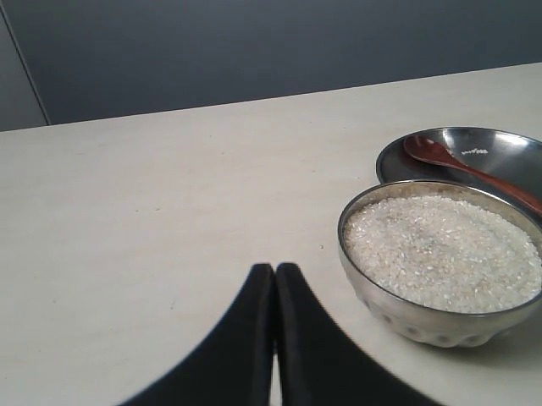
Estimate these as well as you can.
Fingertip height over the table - 16.8 cm
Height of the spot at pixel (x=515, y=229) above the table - 5.5 cm
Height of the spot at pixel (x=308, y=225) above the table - 0.0 cm
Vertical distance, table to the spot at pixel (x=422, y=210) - 5.4 cm
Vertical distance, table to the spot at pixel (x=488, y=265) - 5.6 cm
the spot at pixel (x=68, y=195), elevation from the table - 0.0 cm
